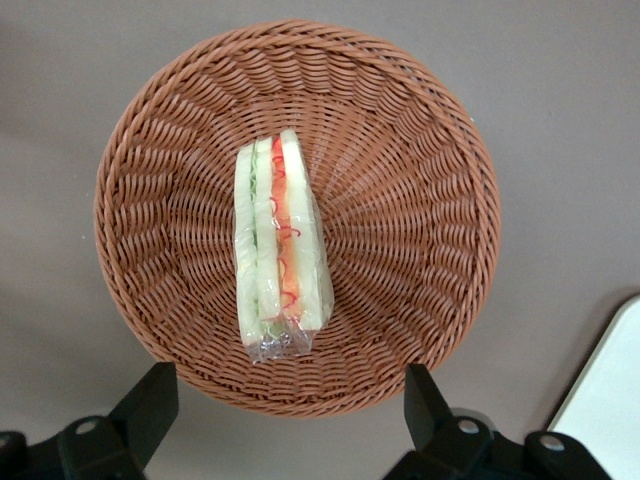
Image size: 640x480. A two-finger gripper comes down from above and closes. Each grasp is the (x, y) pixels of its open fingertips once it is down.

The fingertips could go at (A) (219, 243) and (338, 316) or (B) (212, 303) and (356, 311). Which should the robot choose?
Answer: B

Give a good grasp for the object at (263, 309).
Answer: [[216, 301], [347, 259]]

